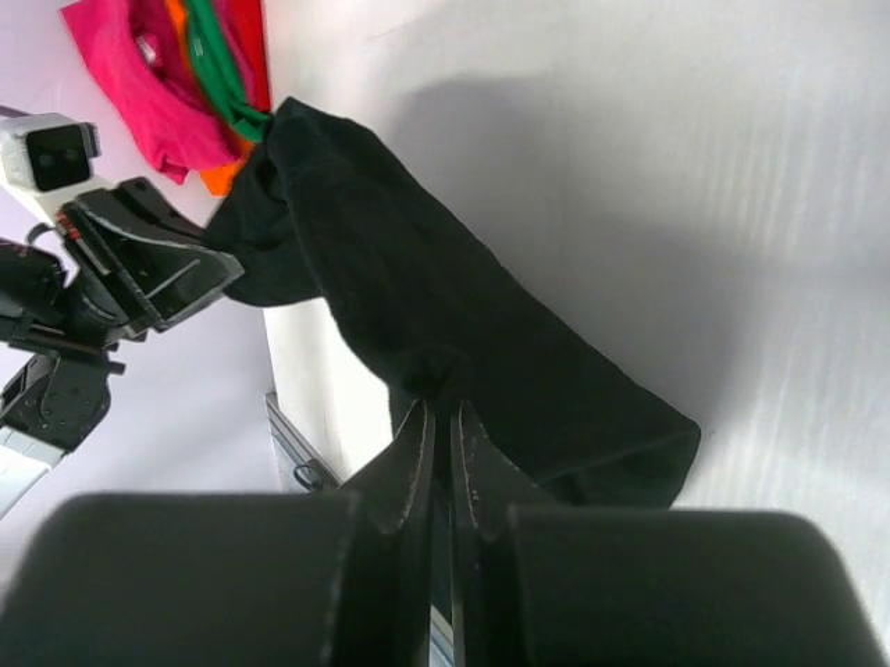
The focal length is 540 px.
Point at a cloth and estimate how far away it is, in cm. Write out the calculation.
Position in the image: (212, 61)
Edge pixels: (199, 81), (234, 63)
Span in pixels = sqrt((234 - 199)^2 + (81 - 63)^2) = 39 px
Real span ≈ 4.1 cm
Distance = focal length * real span / span in pixels = 540 * 4.1 / 39 = 56.8 cm
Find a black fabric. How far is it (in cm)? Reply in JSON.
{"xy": [323, 216], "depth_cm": 20.8}
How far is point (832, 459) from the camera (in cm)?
19.2
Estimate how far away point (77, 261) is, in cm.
35.6
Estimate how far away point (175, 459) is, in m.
0.838
